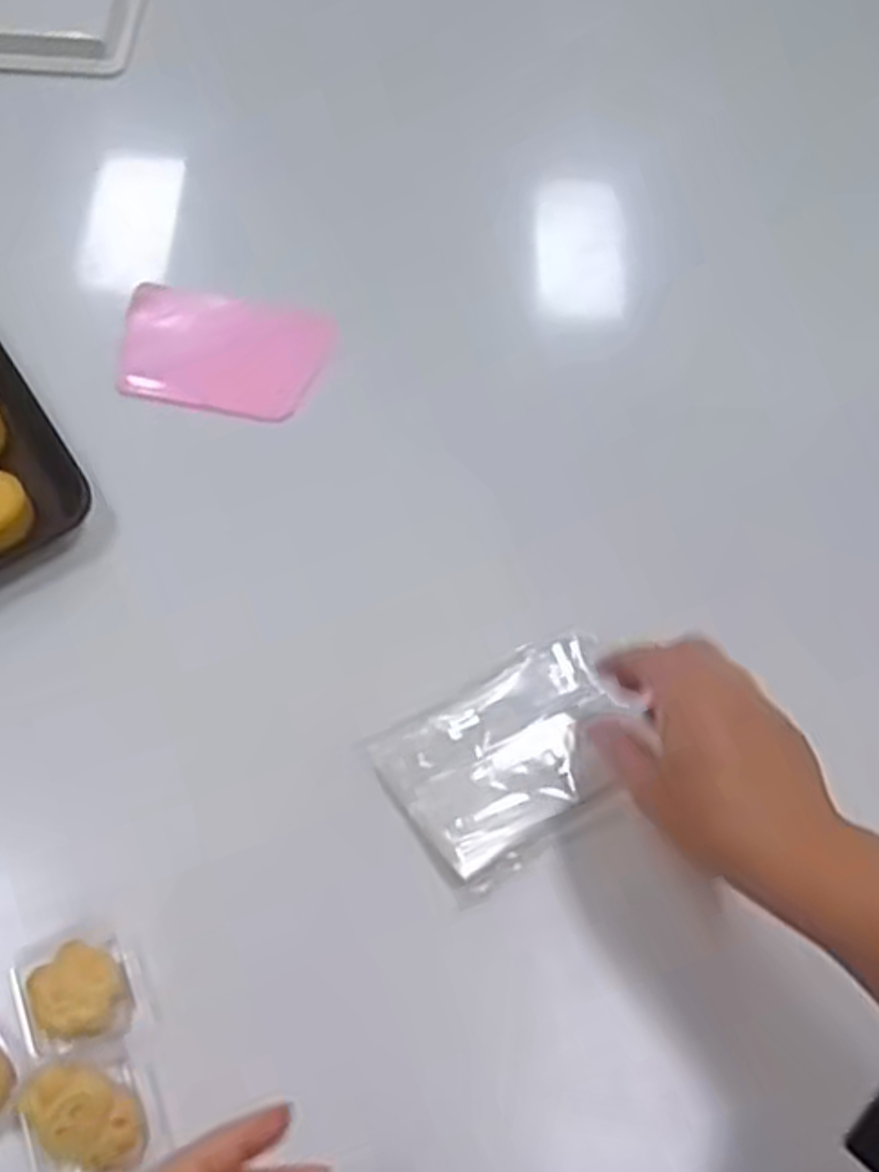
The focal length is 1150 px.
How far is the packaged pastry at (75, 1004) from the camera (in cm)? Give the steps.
Edge pixels: (19, 1010), (132, 979)
Physical size ≈ 5.1 cm
Size in the image = √((132 − 19)² + (1010 − 979)²) = 117 px
Distance from the camera = focal length × physical size ÷ size in the image = 1150 × 5.1 ÷ 117 = 50.1 cm
